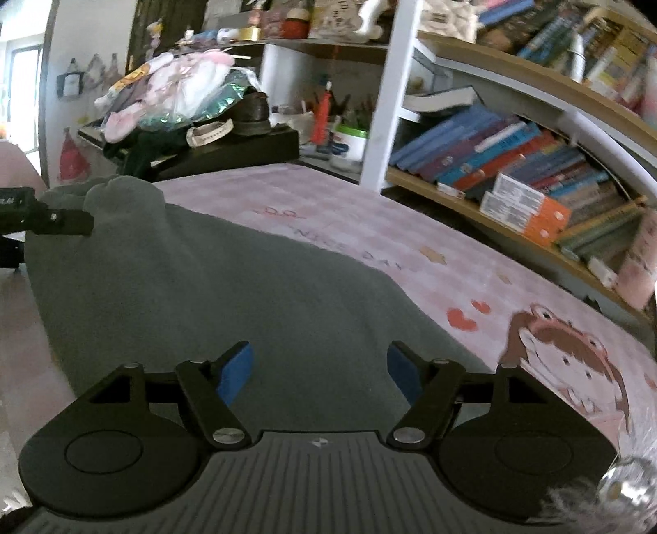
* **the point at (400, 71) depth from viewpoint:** 0.445 m
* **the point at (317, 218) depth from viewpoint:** 0.405 m
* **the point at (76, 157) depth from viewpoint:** 1.695 m
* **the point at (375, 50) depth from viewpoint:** 0.544 m
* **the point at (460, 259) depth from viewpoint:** 0.386 m
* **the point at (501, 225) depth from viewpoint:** 0.451 m
